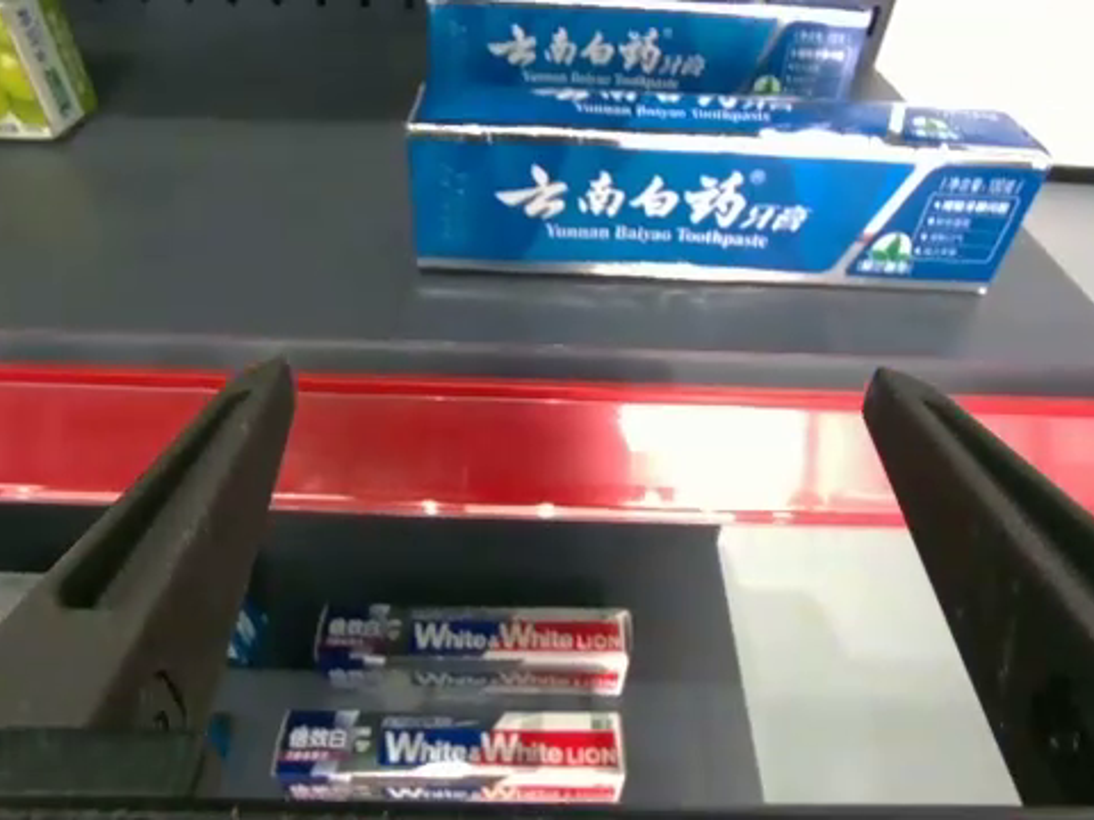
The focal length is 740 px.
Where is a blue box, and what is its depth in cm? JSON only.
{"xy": [609, 183], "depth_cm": 21.1}
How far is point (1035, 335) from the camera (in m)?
0.22
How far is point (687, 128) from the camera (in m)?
0.21
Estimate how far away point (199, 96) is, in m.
0.33
